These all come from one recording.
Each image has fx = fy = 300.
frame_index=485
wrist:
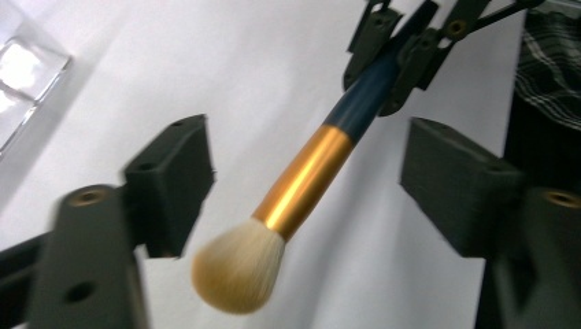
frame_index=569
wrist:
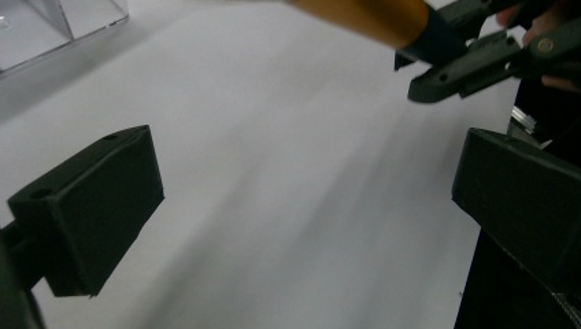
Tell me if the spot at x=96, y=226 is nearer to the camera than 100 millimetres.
yes

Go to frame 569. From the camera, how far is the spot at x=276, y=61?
~237 millimetres

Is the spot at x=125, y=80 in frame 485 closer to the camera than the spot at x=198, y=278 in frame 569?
no

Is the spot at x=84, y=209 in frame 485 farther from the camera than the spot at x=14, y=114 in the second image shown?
no

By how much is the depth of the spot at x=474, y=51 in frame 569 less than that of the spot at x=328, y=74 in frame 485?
88 millimetres

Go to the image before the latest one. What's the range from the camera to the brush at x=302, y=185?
~100 millimetres

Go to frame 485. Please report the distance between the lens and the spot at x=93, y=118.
~204 millimetres

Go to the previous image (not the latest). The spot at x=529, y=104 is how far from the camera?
~226 millimetres

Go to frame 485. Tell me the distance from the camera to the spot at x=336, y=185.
~182 millimetres

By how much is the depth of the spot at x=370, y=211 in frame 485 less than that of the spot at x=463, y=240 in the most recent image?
53 millimetres

